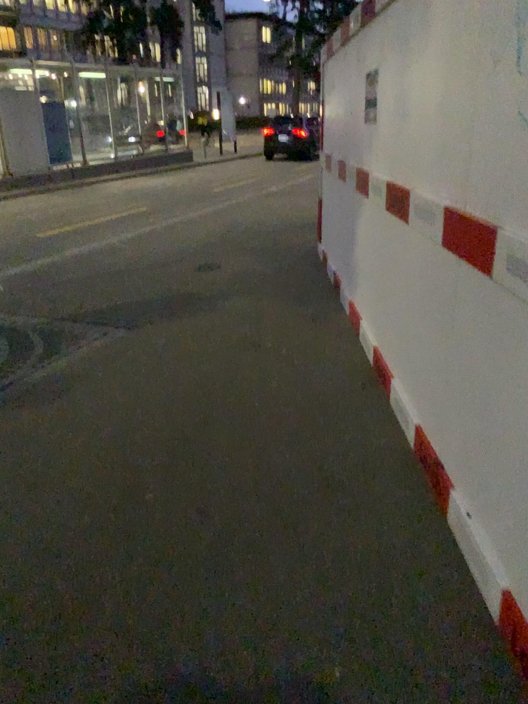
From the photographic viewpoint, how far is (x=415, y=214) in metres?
2.58

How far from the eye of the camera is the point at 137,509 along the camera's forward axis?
2344 millimetres

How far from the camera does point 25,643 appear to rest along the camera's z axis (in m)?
1.74

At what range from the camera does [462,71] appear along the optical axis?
195 cm

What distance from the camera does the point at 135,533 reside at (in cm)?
220

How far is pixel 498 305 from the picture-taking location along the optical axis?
173cm

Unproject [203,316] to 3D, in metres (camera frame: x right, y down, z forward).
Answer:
(-0.47, -0.22, 4.59)

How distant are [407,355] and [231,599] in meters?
1.49

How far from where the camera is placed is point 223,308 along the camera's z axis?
4.76 meters

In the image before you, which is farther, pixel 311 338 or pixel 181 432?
pixel 311 338

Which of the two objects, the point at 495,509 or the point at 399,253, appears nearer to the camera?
the point at 495,509

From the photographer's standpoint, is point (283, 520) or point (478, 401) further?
point (283, 520)

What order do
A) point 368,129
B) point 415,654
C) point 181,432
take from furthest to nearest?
point 368,129 → point 181,432 → point 415,654

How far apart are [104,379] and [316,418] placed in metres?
1.37

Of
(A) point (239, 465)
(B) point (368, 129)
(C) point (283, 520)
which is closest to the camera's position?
(C) point (283, 520)

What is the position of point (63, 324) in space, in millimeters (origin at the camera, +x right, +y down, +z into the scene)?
(-1568, -155, 4582)

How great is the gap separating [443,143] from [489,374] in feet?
3.00

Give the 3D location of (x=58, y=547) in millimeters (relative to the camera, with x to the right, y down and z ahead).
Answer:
(-754, 746, 2145)

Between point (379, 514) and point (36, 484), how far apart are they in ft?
4.81

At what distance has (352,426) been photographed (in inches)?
115

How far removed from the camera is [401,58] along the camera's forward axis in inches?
108

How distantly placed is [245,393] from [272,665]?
5.82 ft

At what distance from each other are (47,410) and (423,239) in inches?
85.5
